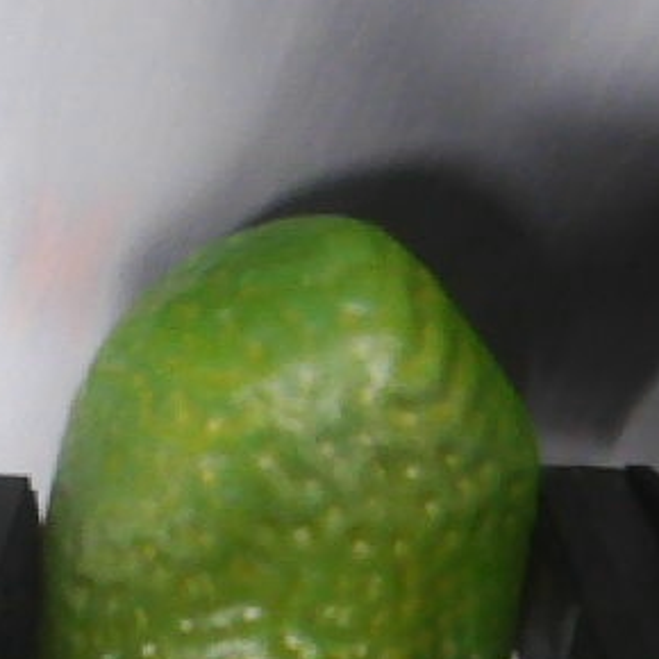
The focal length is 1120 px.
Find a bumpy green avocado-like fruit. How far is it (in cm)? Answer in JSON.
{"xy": [292, 507], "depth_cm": 9.9}
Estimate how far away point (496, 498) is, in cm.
10.8
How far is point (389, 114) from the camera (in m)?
0.121
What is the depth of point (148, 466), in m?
0.102
